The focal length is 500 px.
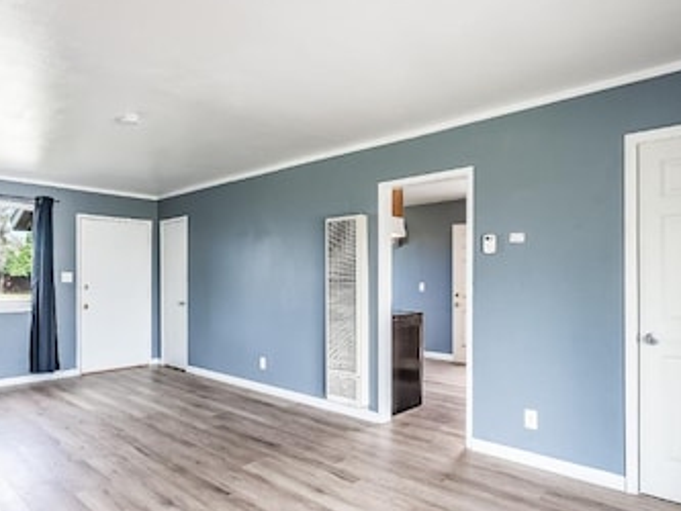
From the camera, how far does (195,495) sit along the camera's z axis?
105 inches

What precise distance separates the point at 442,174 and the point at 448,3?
176 cm

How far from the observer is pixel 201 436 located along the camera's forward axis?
3.70 metres

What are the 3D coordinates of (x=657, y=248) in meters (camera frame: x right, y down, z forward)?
(1.73, -0.02, 2.86)

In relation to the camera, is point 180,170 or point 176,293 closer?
point 180,170

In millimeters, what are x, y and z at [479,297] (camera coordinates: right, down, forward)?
(958, 313, 3552)

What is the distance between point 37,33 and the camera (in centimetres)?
231

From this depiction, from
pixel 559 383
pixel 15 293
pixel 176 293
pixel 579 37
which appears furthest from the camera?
pixel 176 293

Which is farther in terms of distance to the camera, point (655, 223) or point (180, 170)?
point (180, 170)

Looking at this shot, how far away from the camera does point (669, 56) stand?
2.77 m

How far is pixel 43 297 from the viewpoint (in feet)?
17.8

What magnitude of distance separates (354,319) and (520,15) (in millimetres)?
2687

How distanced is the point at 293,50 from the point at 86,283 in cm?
468

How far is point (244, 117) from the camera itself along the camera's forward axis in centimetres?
362

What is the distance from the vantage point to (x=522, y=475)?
307cm

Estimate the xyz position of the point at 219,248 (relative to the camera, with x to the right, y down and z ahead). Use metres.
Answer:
(-1.45, -0.06, 5.80)

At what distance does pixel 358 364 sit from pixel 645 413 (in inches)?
84.3

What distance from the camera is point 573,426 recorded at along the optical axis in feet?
10.1

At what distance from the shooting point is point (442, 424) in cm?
412

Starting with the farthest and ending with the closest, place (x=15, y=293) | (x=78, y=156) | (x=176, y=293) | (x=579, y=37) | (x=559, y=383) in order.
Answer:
(x=176, y=293) > (x=15, y=293) > (x=78, y=156) > (x=559, y=383) > (x=579, y=37)

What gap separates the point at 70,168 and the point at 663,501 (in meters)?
5.59

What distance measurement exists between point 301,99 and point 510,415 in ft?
8.23
